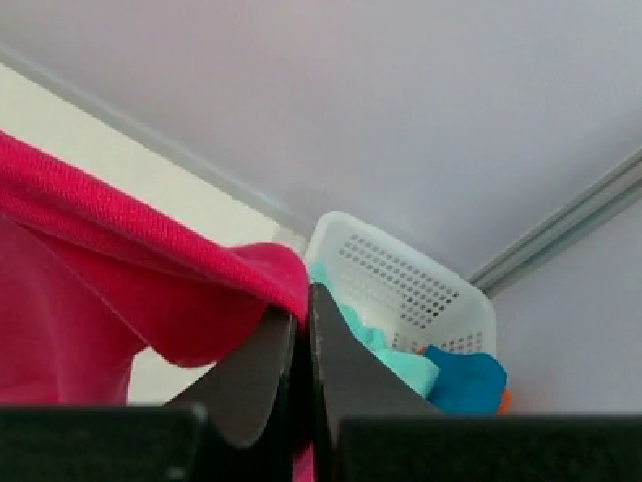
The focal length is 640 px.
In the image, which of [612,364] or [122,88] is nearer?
[612,364]

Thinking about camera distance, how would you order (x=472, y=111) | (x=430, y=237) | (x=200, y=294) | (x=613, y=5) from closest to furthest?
(x=200, y=294), (x=613, y=5), (x=472, y=111), (x=430, y=237)

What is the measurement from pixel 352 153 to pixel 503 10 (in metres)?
0.251

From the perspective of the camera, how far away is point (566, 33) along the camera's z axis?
59.8cm

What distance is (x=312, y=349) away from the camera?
3.92 inches

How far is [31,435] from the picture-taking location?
3.3 cm

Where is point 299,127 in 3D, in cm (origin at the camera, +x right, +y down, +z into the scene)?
(-2.7, -13.8, 76.8)

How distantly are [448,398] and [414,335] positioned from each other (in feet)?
0.620

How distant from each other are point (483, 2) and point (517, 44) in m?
0.056

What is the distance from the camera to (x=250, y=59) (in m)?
0.710

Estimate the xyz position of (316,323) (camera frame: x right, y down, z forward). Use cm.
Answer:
(-0.1, 1.4, 11.2)

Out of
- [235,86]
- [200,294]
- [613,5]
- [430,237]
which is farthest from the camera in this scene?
[430,237]

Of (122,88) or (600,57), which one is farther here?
(122,88)

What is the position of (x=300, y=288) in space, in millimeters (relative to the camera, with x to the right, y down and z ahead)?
(-4, 10, 134)

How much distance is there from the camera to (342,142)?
0.766 metres

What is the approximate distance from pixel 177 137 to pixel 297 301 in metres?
0.743

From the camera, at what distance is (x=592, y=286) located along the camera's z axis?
67.7 cm

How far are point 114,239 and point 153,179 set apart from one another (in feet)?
2.280

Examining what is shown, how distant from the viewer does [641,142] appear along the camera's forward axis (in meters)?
0.663

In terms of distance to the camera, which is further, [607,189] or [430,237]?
[430,237]

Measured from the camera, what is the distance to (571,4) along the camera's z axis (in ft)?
1.891

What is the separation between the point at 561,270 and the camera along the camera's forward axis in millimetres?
742

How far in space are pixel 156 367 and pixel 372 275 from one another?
1.003 feet
